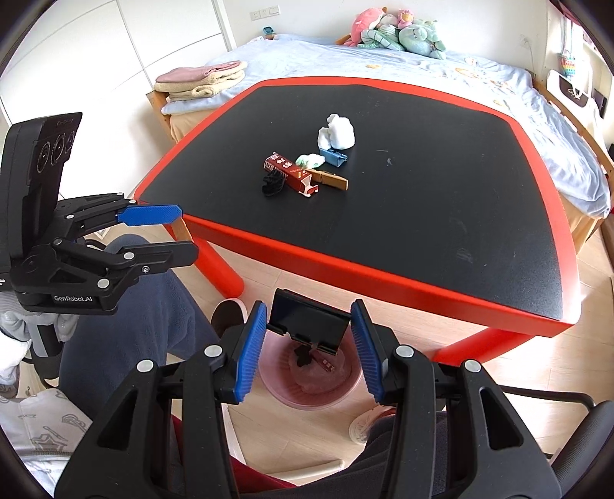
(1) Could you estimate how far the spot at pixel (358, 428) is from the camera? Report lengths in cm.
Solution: 43.1 cm.
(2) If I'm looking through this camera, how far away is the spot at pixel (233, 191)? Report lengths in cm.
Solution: The camera is 29.1 cm from the spot at pixel (233, 191).
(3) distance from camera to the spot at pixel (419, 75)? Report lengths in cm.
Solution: Close to 63.3 cm.
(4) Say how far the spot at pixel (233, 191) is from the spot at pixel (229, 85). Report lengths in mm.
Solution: Around 772 mm.
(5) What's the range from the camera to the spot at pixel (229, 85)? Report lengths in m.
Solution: 0.749 m, roughly.
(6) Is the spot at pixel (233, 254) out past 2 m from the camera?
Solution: no
